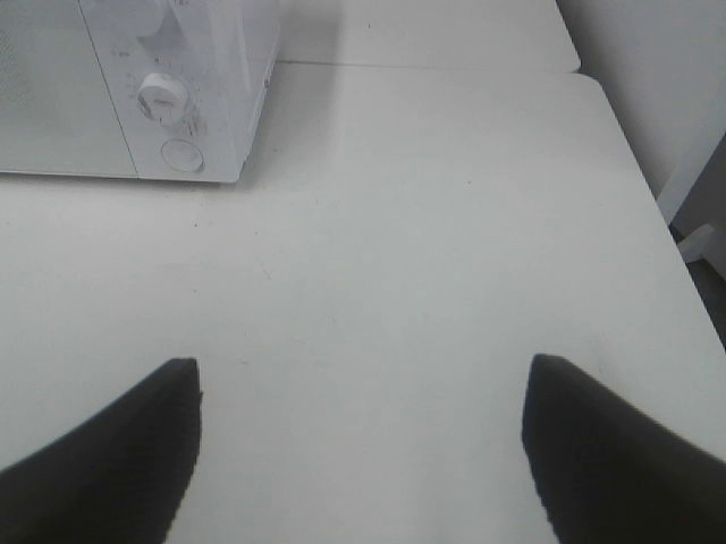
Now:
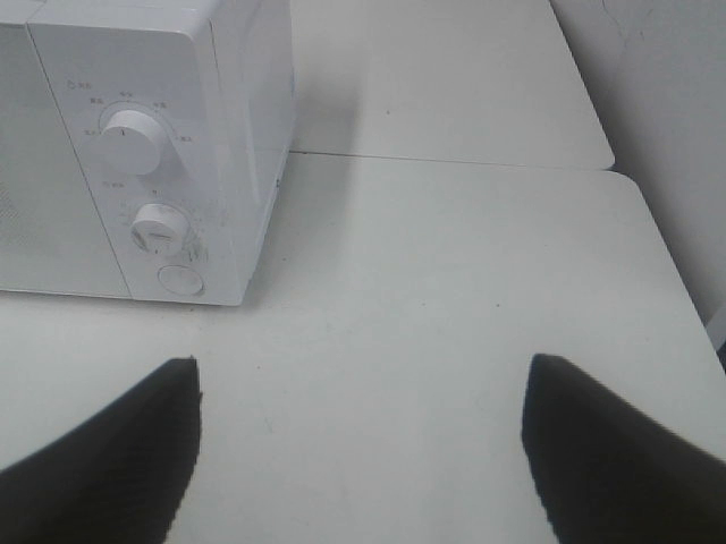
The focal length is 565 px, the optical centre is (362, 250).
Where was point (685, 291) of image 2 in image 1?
[639, 168]
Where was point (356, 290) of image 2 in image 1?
[342, 173]
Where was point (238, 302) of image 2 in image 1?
[235, 178]
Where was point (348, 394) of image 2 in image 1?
[337, 251]
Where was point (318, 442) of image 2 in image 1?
[311, 286]
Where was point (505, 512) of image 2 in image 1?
[473, 332]
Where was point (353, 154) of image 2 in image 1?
[336, 63]
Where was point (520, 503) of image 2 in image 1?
[486, 326]
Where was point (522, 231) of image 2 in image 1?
[494, 124]
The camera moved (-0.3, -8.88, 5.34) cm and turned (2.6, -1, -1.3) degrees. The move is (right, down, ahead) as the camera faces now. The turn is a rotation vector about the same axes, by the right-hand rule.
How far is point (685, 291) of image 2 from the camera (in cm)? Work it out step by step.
Match in image 1: (639, 168)
Lens distortion: small
Without the rotation = (639, 168) rotated by (-2.6, 1, 1.3) degrees = (651, 200)
Shift in y = 200 − 291 = -91 px
Pixels from centre = 200 − 250 = -50 px
Depth = (focal length × move down − pixels from centre × move ahead) / shift = (565 × (-8.88) − (-50) × 5.34) / (-91) = (-5017.2 − (-267)) / (-91) = -4750.2 / (-91) = 52.2 cm
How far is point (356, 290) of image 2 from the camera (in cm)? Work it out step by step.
Match in image 1: (342, 173)
Lens distortion: small
Without the rotation = (342, 173) rotated by (-2.6, 1, 1.3) degrees = (353, 199)
Shift in y = 199 − 290 = -91 px
Pixels from centre = 199 − 250 = -51 px
Depth = (focal length × move down − pixels from centre × move ahead) / shift = (565 × (-8.88) − (-51) × 5.34) / (-91) = (-5017.2 − (-272.34)) / (-91) = -4744.86 / (-91) = 52.1 cm
